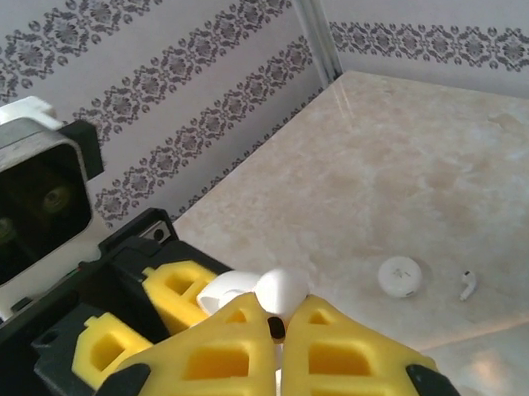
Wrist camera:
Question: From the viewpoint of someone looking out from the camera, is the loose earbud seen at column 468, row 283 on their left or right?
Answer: Right

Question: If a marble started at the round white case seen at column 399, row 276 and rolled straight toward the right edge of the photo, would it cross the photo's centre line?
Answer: No

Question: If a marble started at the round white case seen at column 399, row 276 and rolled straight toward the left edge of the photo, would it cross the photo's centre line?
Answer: Yes

